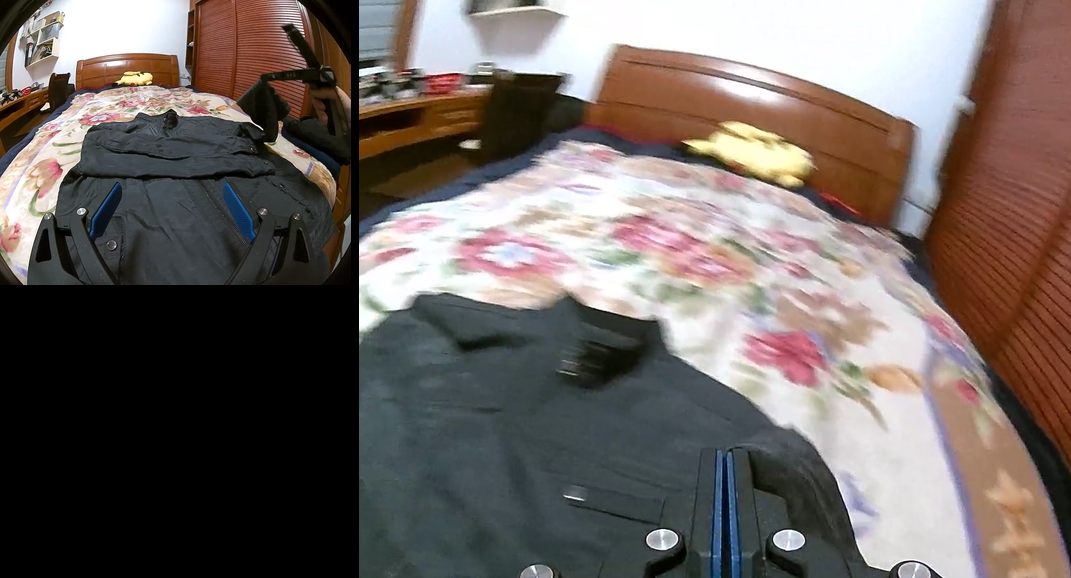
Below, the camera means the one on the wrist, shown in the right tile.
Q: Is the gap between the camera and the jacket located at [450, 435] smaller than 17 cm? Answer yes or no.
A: no
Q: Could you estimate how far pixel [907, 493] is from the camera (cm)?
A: 34.2 cm
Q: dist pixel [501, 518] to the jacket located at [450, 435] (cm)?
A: 9.5 cm
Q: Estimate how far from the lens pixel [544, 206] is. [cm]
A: 82.3 cm
